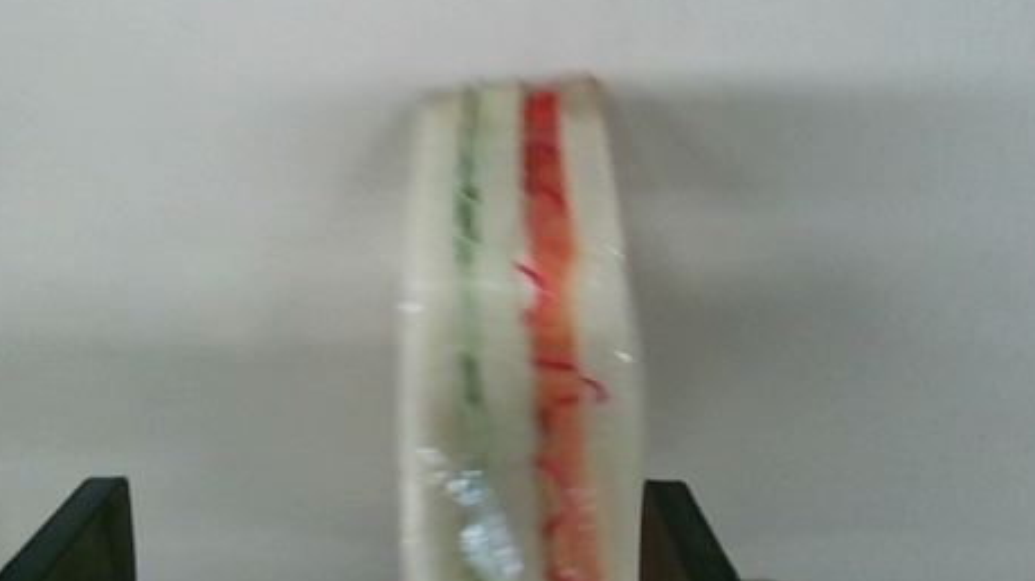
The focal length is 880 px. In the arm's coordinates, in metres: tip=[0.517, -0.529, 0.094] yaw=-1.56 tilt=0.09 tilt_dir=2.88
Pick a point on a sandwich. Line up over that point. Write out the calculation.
Sandwich: pixel (520, 428)
Where the gripper would land: (403, 431)
Offset right in the picture ≈ 0.025 m
Offset up in the picture ≈ 0.002 m
Picture right, in the arm's axes = (cos(yaw), sin(yaw)) = (cos(-1.56), sin(-1.56)) = (0.011, -1.000)
Picture up, in the arm's axes = (-sin(yaw), cos(yaw)) = (1.000, 0.011)
Move = offset right × picture right + offset up × picture up = 0.025 × (0.011, -1.000) + 0.002 × (1.000, 0.011) = (0.002, -0.025) m
Goal = tip + move = (0.517, -0.529) + (0.002, -0.025) = (0.519, -0.554) m
Length of the move = √(0.002² + (-0.025)²) = 0.025 m
Lined up already (within 0.02 m)? 0.025 ≥ 0.02, so no
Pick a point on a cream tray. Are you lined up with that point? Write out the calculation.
Cream tray: pixel (140, 111)
Where the gripper would land: (403, 431)
Offset right in the picture ≈ -0.076 m
Offset up in the picture ≈ 0.059 m
Picture right, in the arm's axes = (cos(yaw), sin(yaw)) = (cos(-1.56), sin(-1.56)) = (0.011, -1.000)
Picture up, in the arm's axes = (-sin(yaw), cos(yaw)) = (1.000, 0.011)
Move = offset right × picture right + offset up × picture up = -0.076 × (0.011, -1.000) + 0.059 × (1.000, 0.011) = (0.058, 0.077) m
Goal = tip + move = (0.517, -0.529) + (0.058, 0.077) = (0.575, -0.452) m
Length of the move = √(0.058² + 0.077²) = 0.096 m
Lined up (within 0.02 m)? 0.096 ≥ 0.02, so no
